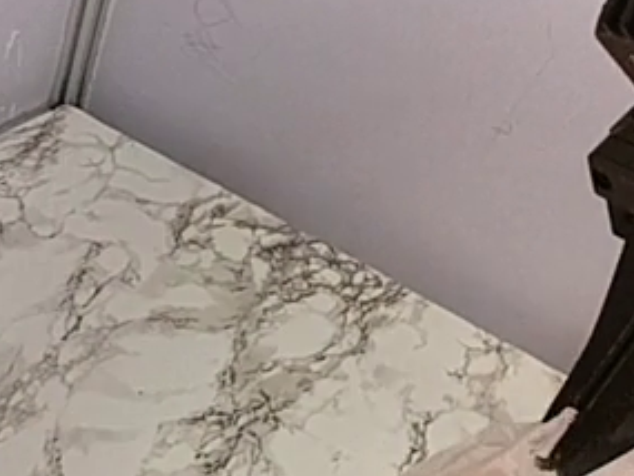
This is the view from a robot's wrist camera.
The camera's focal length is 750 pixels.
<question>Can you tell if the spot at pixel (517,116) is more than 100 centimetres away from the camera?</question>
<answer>No.</answer>
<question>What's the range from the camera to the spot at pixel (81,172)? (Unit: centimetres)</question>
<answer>I'd say 70.7 centimetres.</answer>
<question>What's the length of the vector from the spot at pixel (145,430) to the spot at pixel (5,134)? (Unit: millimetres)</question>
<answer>That's roughly 383 millimetres.</answer>
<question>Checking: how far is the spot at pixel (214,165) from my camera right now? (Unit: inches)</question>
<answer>Looks like 32.2 inches.</answer>
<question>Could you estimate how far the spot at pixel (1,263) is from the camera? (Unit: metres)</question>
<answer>Depth: 0.564 metres.</answer>
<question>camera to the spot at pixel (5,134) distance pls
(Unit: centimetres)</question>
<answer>Looks like 71.4 centimetres.</answer>
